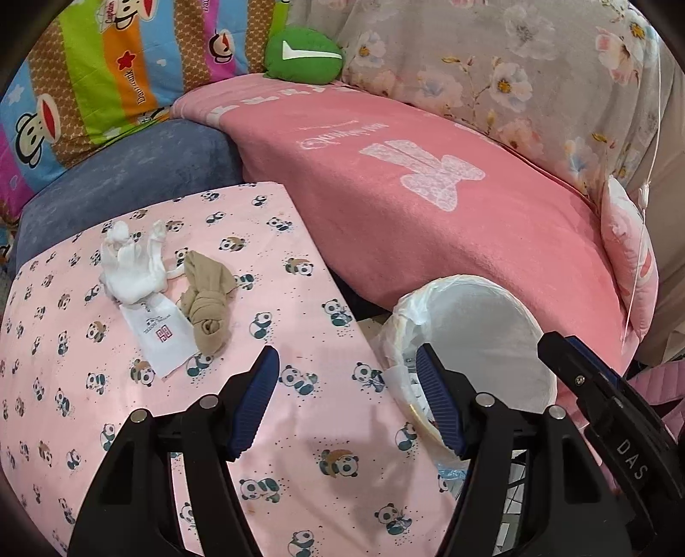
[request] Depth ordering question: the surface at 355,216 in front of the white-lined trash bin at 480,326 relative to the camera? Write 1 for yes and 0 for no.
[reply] 0
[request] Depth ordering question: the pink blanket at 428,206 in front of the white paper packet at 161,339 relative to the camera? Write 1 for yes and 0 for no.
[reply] 0
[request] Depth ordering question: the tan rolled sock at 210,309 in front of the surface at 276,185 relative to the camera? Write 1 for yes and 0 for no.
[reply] 1
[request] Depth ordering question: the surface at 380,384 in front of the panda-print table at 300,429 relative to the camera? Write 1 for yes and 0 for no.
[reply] 0
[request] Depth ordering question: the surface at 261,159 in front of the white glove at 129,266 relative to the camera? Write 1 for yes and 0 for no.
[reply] 0
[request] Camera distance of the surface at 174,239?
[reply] 316 millimetres
